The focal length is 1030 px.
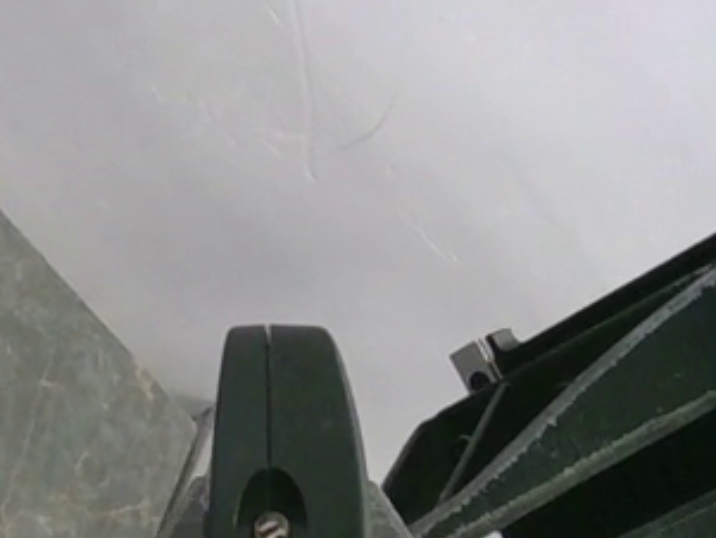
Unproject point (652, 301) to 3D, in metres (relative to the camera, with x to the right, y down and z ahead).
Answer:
(0.061, 0.007, 0.217)

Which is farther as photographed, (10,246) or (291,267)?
(291,267)

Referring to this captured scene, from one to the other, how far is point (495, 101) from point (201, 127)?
0.690 ft

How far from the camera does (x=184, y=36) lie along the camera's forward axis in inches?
28.60

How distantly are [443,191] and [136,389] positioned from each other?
270 millimetres

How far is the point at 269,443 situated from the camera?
8.4 cm

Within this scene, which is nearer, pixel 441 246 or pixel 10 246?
pixel 10 246

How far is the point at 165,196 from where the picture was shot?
2.529 ft

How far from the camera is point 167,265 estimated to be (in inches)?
31.13

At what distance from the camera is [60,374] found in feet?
2.261

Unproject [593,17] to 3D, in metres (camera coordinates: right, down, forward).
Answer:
(0.154, -0.165, 0.706)

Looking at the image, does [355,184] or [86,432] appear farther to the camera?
[355,184]

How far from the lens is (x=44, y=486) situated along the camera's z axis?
60.9cm

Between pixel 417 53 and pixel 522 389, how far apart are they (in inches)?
20.64

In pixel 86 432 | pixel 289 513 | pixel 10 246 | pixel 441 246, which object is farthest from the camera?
pixel 441 246

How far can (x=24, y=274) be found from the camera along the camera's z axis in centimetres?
72.0

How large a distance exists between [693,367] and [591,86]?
0.558 m

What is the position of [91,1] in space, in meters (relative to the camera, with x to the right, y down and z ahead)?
(-0.186, -0.184, 0.720)

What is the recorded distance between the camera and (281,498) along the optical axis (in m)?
0.084

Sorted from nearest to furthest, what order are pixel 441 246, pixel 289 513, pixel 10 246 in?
pixel 289 513 → pixel 10 246 → pixel 441 246

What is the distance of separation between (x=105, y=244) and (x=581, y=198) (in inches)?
14.06

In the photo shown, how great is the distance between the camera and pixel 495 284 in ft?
2.570

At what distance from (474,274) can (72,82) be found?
0.326 m
